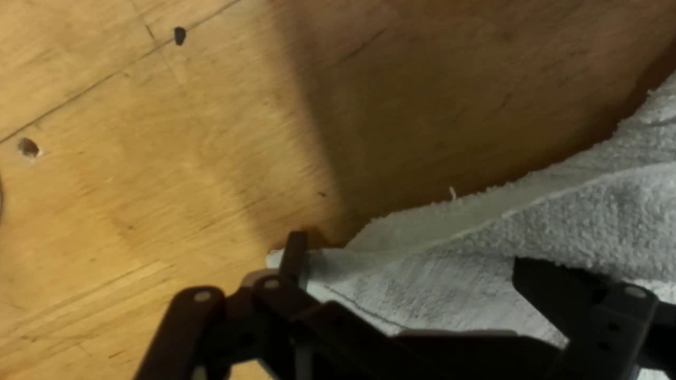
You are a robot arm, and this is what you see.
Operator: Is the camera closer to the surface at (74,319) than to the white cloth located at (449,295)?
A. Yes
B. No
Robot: B
